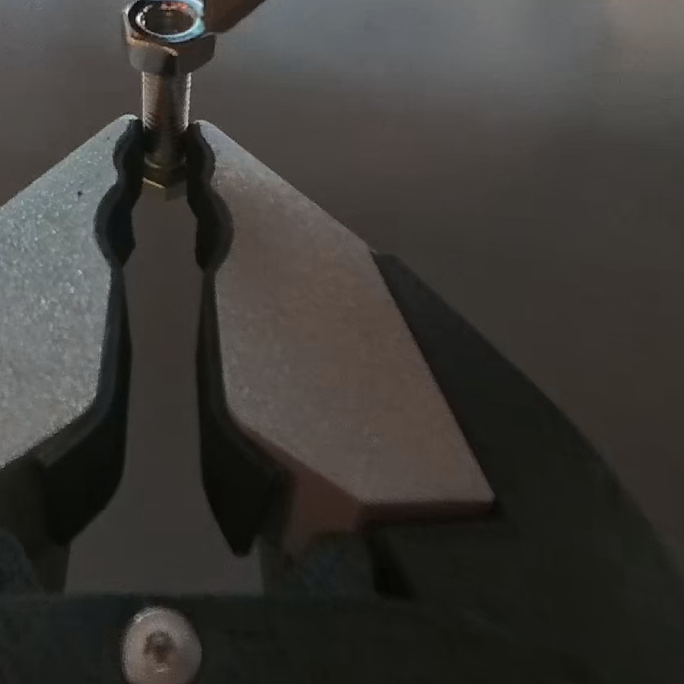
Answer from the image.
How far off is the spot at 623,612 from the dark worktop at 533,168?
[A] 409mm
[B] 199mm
B

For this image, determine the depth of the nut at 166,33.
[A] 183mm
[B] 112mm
B

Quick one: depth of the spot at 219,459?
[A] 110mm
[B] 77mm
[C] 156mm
B

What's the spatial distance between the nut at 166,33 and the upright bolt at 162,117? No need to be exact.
16mm.

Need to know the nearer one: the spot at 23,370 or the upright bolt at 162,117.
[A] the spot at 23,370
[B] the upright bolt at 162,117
A

